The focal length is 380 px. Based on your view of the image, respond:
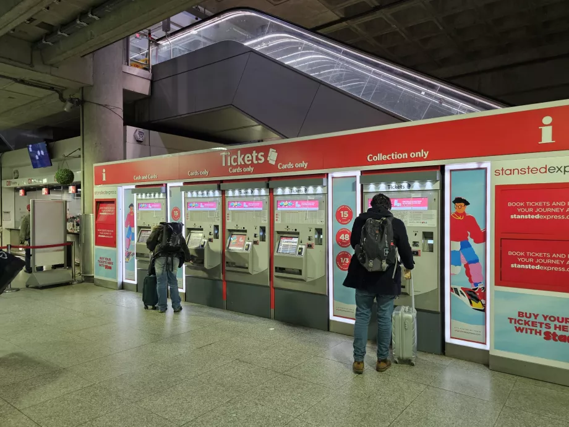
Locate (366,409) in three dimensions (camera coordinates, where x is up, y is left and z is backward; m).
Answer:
(-1.51, -0.63, -2.95)

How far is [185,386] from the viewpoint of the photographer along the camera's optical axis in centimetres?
332

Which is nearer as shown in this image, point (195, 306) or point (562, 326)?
point (562, 326)

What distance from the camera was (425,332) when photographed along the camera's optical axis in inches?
165

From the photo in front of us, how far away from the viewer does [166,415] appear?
2826 millimetres

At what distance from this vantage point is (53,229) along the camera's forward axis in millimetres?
8117

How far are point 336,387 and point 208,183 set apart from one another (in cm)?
381

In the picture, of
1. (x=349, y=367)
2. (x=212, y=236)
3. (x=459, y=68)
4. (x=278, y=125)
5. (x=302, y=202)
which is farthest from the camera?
(x=459, y=68)

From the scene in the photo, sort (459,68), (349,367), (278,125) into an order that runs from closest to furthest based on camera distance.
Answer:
(349,367)
(278,125)
(459,68)

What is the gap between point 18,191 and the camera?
1295 cm

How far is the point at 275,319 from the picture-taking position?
17.8 feet

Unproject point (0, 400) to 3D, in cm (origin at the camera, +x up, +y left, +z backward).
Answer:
(-151, 229, -309)

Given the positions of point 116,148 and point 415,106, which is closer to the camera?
point 415,106

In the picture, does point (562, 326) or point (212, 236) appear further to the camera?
point (212, 236)

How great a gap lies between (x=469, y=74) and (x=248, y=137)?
10048 millimetres

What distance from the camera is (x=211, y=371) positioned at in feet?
11.9

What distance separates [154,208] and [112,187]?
4.65 feet

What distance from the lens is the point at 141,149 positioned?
9.18 m

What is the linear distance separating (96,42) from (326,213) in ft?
16.9

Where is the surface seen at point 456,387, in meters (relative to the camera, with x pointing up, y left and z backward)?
(-1.52, -1.50, -3.34)

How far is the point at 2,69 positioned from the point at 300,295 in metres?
7.11

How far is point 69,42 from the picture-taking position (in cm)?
696

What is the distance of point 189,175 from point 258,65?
2902mm
